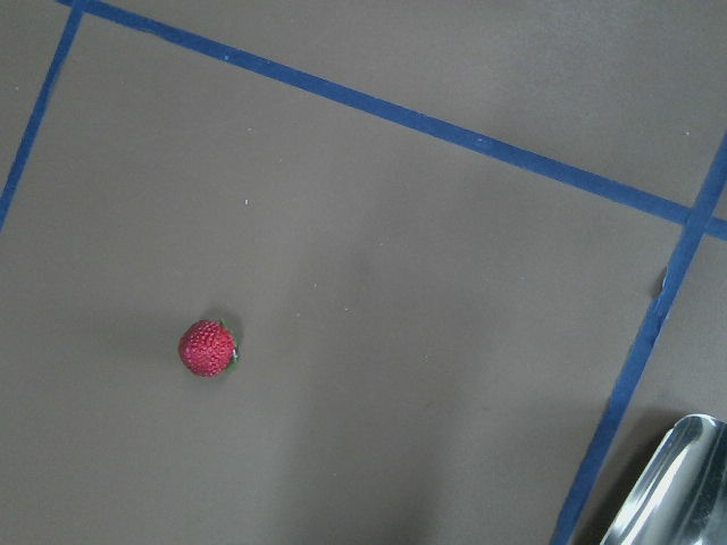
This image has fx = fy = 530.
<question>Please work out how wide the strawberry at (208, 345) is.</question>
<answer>3.0 centimeters</answer>
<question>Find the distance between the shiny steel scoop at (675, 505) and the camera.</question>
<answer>26.5 centimeters</answer>
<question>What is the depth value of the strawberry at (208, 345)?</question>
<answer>29.8 centimeters</answer>
